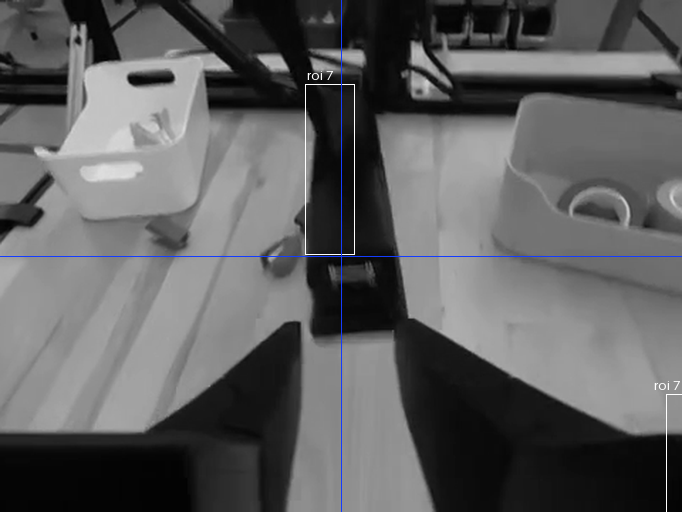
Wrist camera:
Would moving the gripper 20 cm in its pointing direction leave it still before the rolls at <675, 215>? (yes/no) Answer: yes
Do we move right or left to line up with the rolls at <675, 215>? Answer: right
